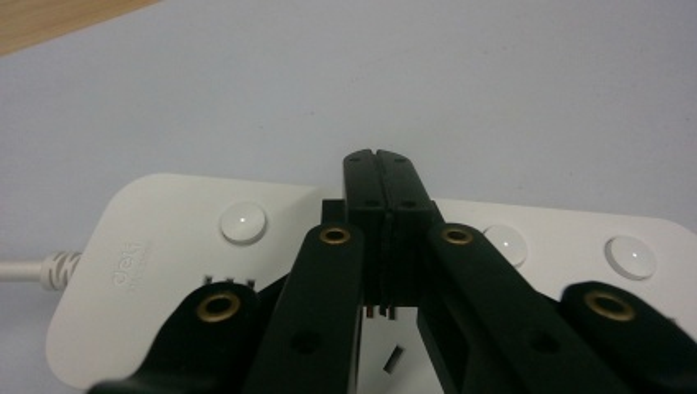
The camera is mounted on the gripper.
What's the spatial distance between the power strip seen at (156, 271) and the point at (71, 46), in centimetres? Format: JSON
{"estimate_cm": 18}

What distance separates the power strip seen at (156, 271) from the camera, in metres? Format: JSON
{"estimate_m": 0.11}

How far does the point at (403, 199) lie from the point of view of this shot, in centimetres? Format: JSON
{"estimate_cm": 9}

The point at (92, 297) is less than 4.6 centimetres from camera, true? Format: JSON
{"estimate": false}

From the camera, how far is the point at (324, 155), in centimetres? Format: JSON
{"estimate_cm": 18}

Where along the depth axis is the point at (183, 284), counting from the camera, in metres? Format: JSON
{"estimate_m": 0.11}

